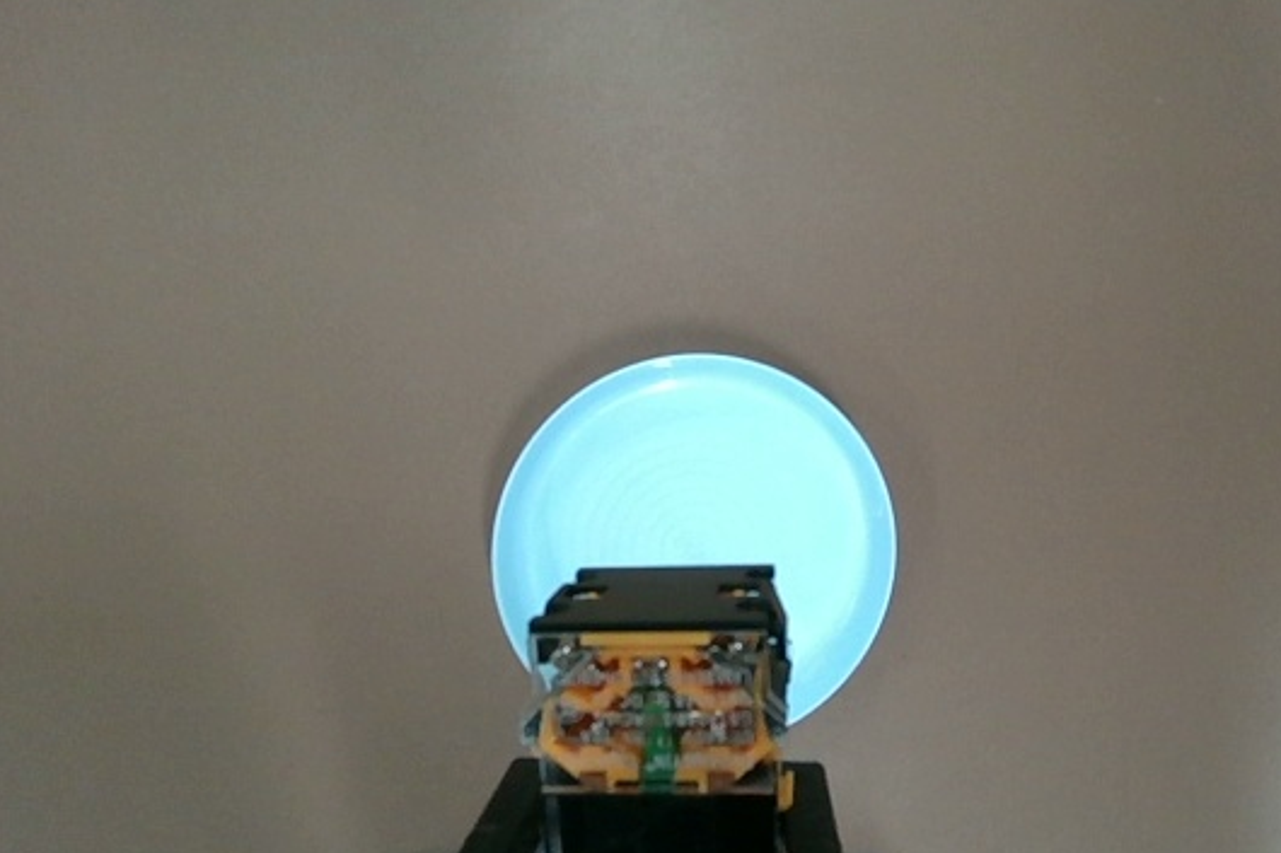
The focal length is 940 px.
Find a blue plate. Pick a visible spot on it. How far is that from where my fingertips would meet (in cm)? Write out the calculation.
Where the fingertips would meet: at (664, 845), depth: about 16.4 cm
Blue plate: at (685, 457), depth: about 43.4 cm
Forward = object depth - fingertip depth = 43.4 - 16.4 = 27.0 cm
Right of the fingertips: about -0.7 cm
Down from the fingertips: about -7.8 cm
Total distance = sqrt(forward^2 + right^2 + down^2) = sqrt(27.0^2 + (-0.7)^2 + (-7.8)^2) = 28.1 cm
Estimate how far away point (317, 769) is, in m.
0.438
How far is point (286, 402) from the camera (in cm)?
41.1
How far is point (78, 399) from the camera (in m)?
0.399
